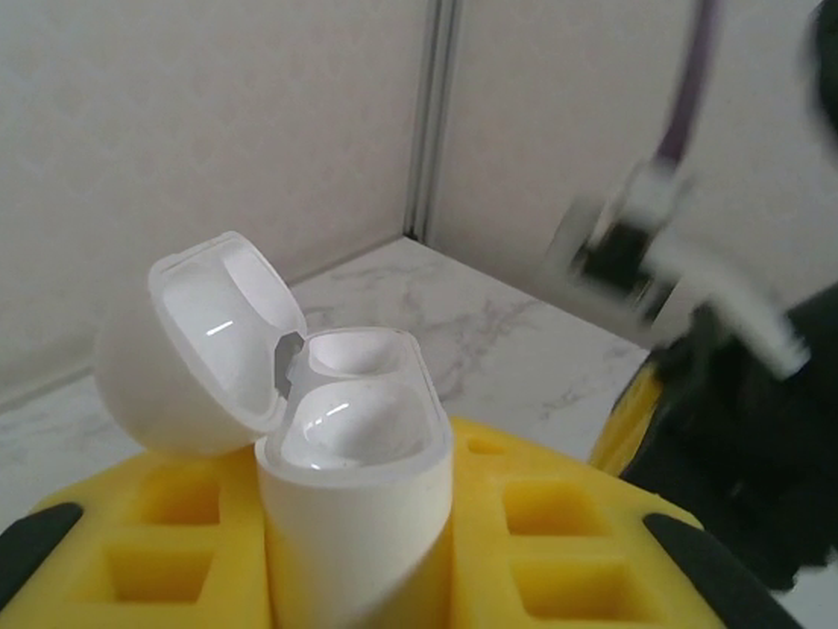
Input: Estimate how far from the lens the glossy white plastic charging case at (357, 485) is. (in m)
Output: 0.056m.
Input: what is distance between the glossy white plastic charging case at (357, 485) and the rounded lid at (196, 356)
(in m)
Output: 0.024m.
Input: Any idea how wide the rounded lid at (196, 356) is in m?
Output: 0.022m.
